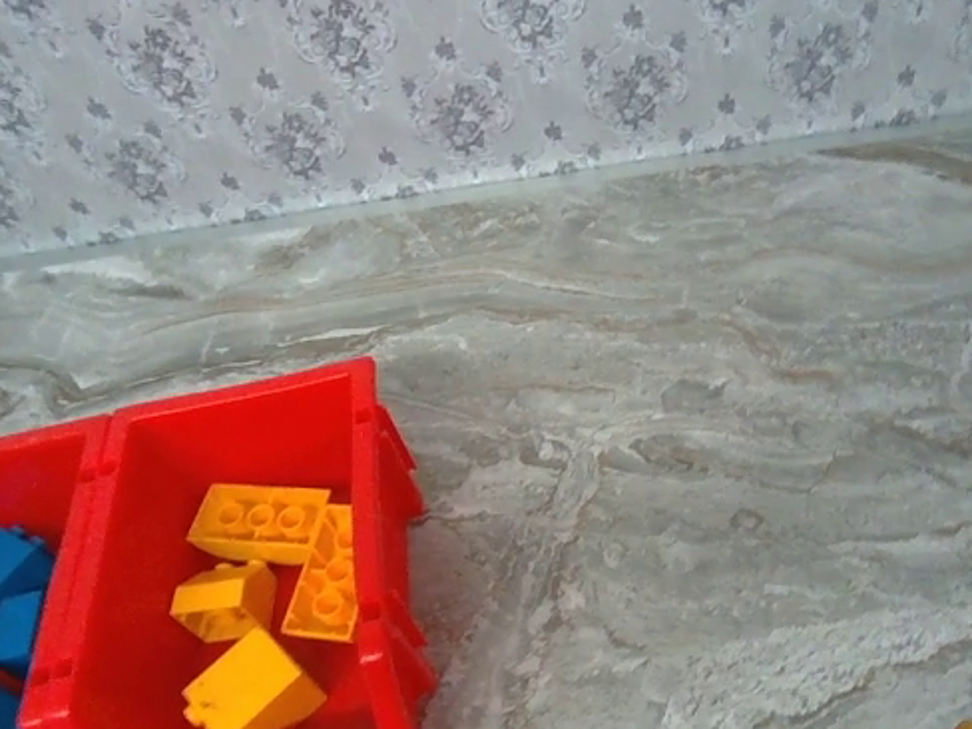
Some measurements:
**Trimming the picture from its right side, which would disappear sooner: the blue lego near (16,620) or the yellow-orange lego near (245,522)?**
the yellow-orange lego

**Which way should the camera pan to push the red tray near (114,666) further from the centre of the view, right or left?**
right

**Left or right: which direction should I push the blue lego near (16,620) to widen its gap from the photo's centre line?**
left

